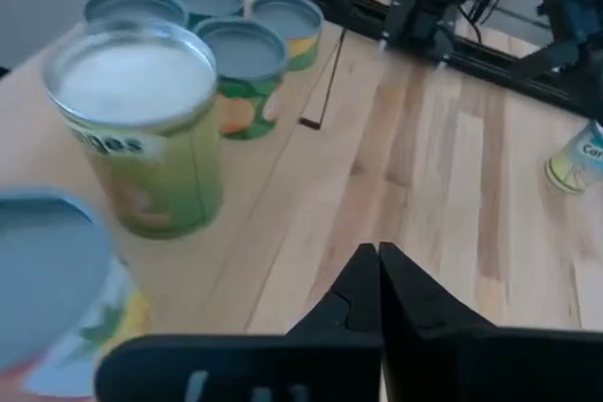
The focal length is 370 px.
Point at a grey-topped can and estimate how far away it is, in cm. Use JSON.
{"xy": [283, 10], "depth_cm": 32.2}
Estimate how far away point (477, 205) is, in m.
0.487
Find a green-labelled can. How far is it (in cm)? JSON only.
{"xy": [131, 75], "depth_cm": 16.0}
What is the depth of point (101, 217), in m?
0.221
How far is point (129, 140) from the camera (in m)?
0.155
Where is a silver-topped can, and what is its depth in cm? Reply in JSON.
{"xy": [601, 148], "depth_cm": 47.3}
